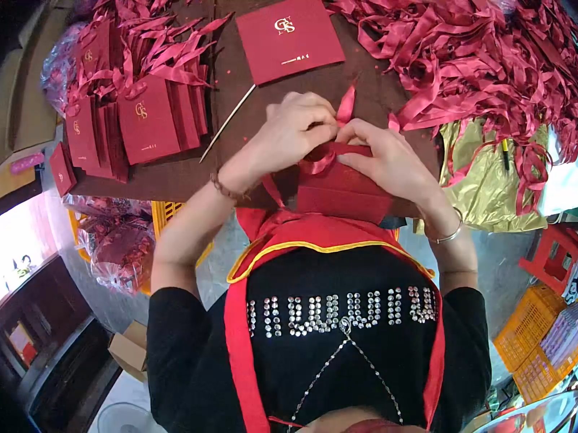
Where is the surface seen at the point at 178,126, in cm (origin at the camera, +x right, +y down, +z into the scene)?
(-17.5, -13.9, 29.7)

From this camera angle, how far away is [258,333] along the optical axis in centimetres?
15.6

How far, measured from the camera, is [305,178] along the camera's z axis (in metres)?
0.304

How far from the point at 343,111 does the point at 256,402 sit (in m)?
0.340

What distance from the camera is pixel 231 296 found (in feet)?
0.614

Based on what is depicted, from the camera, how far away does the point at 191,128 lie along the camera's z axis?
0.314 m

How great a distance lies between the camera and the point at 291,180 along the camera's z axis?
1.134ft

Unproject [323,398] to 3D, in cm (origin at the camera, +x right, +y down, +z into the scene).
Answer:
(2.3, 13.8, 12.5)

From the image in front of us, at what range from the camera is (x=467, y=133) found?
27.3 cm

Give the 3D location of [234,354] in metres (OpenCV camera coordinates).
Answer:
(-0.045, 0.108, 0.146)

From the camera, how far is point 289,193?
0.353m

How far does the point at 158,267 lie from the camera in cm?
26.3

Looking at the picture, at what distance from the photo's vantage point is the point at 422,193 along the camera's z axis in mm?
204

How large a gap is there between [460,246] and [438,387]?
0.649 feet
